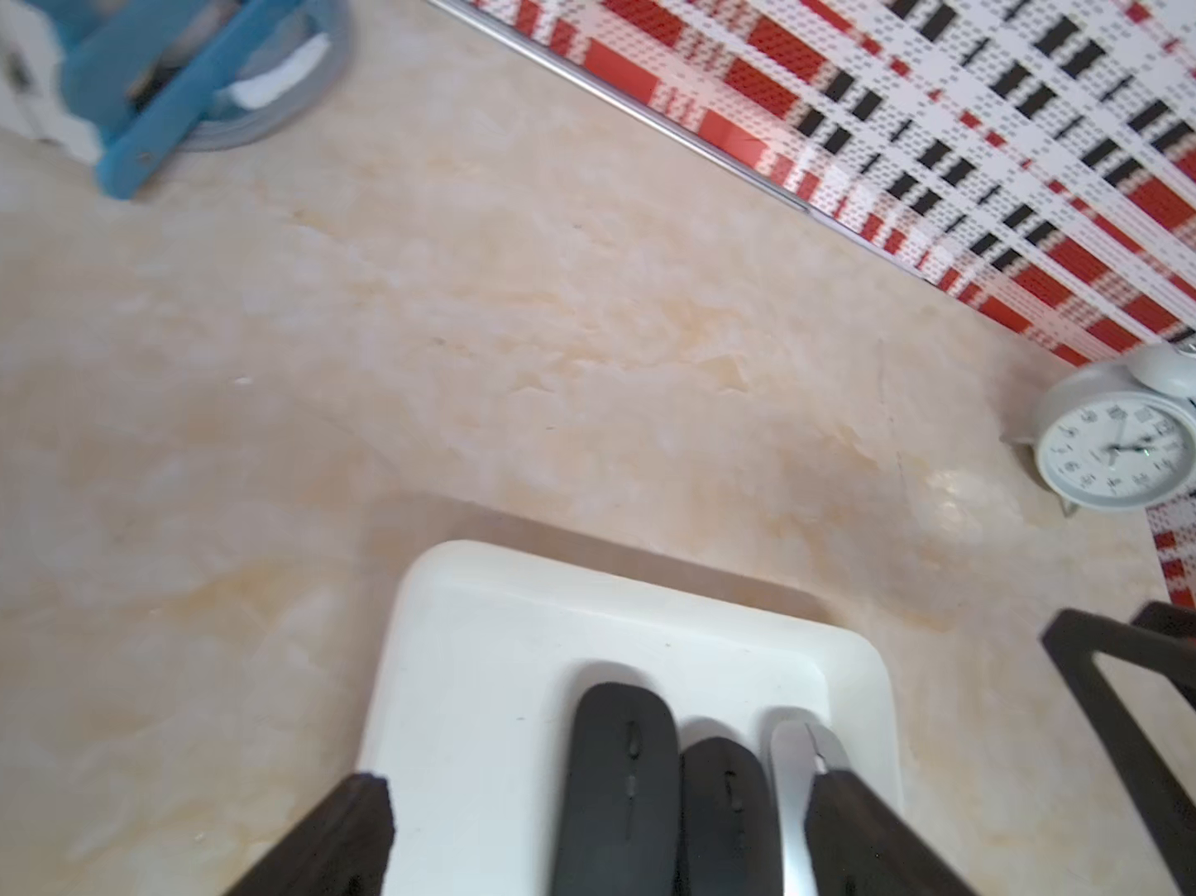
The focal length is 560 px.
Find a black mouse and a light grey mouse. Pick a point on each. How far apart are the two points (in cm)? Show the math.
Black mouse: pixel (621, 787), depth: about 24.6 cm
Light grey mouse: pixel (803, 749), depth: about 29.9 cm
Difference across the image: about 10.1 cm
Depth difference = 29.9 - 24.6 = 5.3 cm
Straight-line distance = sqrt(difference across the image^2 + depth difference^2) = sqrt(10.1^2 + 5.3^2) = 11.4 cm
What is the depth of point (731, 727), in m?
0.31
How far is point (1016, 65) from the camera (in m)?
0.44
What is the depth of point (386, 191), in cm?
33.9
